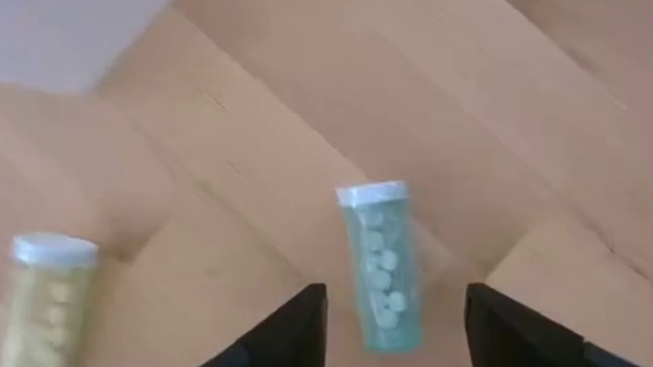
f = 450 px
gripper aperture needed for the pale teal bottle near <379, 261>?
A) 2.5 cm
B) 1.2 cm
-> A)
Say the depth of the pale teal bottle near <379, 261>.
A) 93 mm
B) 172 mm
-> B)
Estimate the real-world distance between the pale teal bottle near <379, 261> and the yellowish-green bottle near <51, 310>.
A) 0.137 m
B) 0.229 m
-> A)
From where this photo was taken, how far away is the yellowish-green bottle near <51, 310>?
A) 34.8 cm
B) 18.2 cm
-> B)
